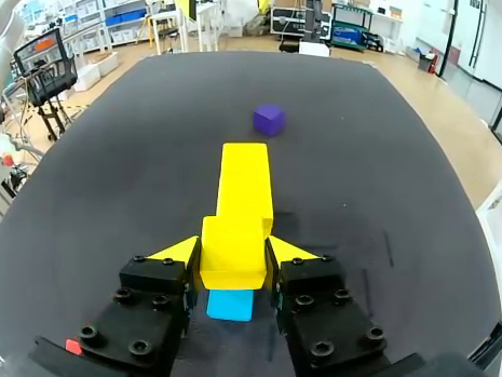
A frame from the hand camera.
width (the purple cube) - 43 millimeters.
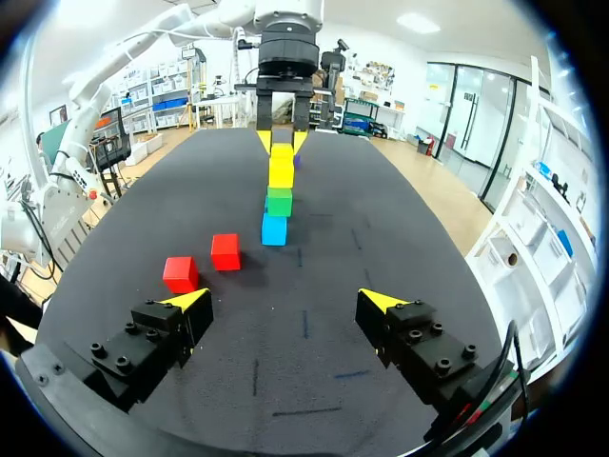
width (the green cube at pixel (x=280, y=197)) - 29 millimeters.
